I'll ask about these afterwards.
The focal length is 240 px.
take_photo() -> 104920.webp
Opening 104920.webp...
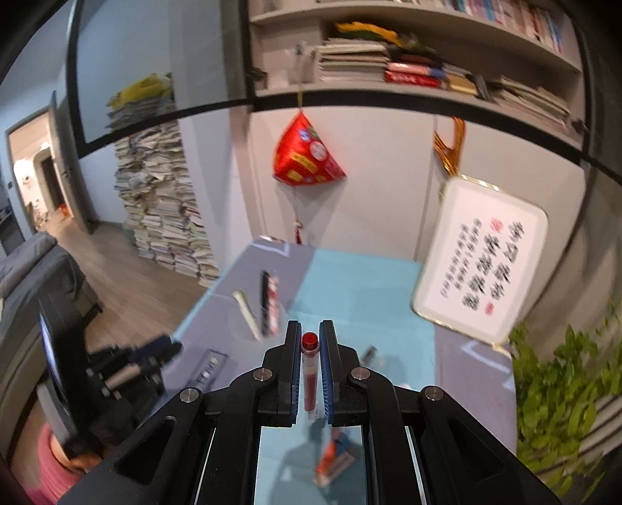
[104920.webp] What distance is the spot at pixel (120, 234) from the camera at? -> Roughly 1.863 meters.
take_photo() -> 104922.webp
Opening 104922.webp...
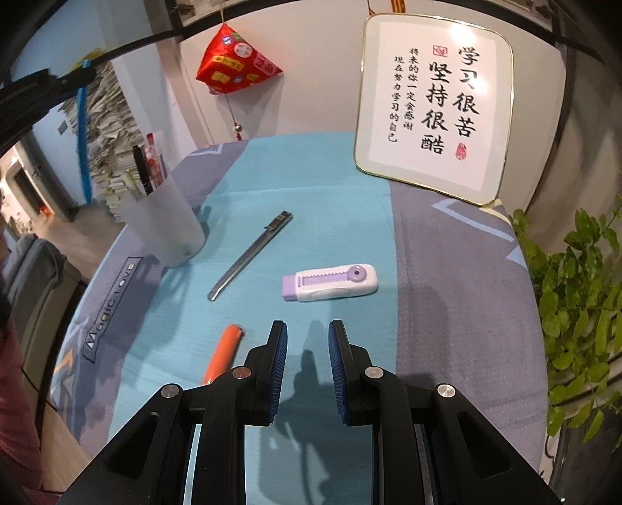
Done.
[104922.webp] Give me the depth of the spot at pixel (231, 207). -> Roughly 0.297 meters.
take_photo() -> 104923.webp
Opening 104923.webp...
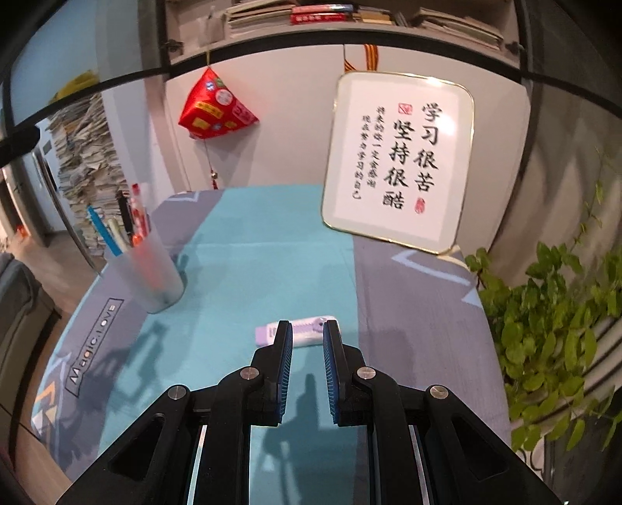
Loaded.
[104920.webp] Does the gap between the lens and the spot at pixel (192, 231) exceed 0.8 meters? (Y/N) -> Y.
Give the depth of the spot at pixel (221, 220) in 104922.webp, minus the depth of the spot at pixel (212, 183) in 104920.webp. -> -0.438 meters.
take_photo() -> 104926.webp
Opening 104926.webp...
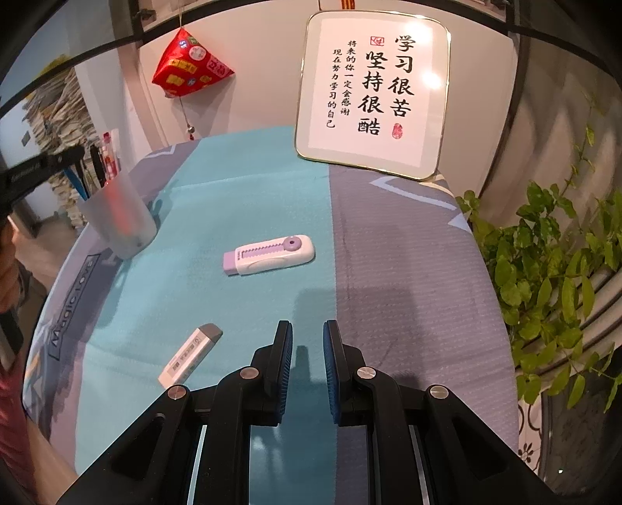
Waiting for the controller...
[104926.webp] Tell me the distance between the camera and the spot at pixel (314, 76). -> Roughly 0.247 meters.
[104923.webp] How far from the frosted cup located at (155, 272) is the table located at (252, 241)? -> Roughly 0.147 meters.
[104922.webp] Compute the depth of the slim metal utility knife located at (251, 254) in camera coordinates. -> Roughly 0.238 meters.
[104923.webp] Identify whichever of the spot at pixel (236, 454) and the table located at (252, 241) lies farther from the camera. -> The table located at (252, 241).
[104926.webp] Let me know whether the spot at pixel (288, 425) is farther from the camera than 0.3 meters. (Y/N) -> N.
